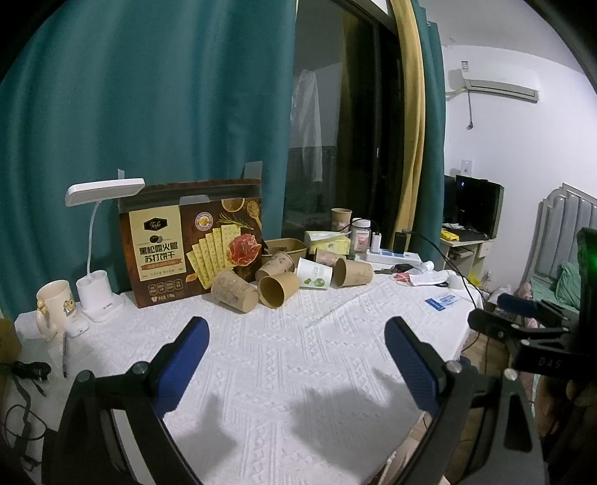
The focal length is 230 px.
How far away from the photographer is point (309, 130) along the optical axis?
4.630 feet

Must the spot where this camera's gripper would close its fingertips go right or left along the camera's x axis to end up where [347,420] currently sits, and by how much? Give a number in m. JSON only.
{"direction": "right", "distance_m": 0.066}

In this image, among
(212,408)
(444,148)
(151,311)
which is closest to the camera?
(212,408)

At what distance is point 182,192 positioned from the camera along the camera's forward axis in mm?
415

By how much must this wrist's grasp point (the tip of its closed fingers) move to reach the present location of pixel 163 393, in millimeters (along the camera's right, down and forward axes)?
(-48, 16, -68)

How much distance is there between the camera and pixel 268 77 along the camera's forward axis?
472 millimetres

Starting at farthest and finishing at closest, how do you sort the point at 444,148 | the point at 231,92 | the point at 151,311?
the point at 444,148 → the point at 231,92 → the point at 151,311

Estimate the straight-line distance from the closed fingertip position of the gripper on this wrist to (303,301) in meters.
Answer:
0.38

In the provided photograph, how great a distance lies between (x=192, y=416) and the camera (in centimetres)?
21.7

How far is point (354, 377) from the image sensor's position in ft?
1.00

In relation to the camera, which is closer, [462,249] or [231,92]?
[231,92]

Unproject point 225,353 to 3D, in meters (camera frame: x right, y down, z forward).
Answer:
(-0.116, 0.162, 0.340)

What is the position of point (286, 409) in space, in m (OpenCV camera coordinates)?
(-0.012, 0.201, 0.251)

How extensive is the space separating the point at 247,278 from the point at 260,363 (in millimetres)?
280

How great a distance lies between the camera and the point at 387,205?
1216mm

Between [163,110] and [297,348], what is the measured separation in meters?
0.60

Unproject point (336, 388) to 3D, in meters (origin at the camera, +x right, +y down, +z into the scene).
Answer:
(0.058, 0.192, 0.286)

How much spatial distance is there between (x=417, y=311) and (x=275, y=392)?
366 millimetres

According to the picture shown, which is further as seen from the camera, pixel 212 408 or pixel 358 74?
pixel 358 74

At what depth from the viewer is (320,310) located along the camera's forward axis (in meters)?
0.48

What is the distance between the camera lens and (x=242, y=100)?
1.638ft

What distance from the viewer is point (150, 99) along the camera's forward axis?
365mm

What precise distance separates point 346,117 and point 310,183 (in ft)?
1.69

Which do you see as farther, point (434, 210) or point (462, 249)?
point (462, 249)

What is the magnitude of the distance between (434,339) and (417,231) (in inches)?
35.61

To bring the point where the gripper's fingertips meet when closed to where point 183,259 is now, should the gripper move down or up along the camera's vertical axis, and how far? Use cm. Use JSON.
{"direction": "up", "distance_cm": 2.6}

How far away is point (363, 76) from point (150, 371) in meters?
1.59
